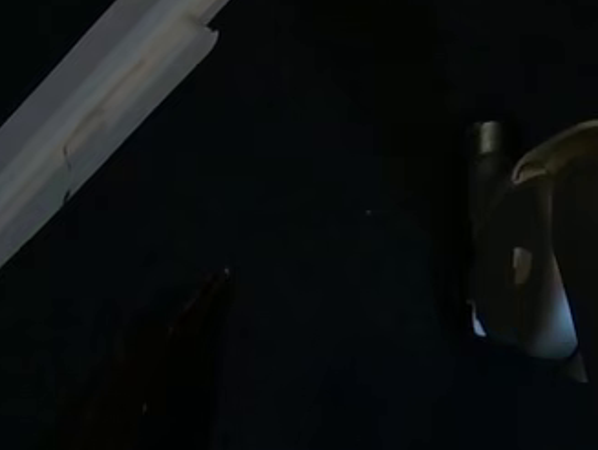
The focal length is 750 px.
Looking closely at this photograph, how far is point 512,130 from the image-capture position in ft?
1.938

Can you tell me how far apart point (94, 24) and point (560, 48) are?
0.364m

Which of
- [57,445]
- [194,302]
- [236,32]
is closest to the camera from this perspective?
[57,445]

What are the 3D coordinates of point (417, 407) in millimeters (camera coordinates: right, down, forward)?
(103, 157, 641)

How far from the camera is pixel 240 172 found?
1.945 ft

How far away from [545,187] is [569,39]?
367 mm

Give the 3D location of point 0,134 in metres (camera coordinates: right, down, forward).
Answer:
(-0.220, -0.068, 0.577)

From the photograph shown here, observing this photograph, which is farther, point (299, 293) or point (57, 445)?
point (299, 293)

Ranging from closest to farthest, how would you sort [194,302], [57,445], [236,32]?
[57,445] → [194,302] → [236,32]

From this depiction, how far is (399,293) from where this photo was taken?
622mm

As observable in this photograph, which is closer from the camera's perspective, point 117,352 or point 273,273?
point 117,352

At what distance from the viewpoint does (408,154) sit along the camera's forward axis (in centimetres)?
60.6

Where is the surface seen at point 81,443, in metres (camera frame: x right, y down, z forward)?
(-0.021, 0.021, 0.074)

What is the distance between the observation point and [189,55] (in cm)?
57.0

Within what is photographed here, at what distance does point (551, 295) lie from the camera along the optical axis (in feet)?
0.909

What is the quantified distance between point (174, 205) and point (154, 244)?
35mm

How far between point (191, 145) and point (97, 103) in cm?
7.4

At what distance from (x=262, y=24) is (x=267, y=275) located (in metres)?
0.198

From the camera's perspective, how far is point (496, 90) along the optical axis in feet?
1.955

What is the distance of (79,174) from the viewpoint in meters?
0.584

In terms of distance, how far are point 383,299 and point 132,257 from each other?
204 mm

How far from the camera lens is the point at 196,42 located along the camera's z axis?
568mm
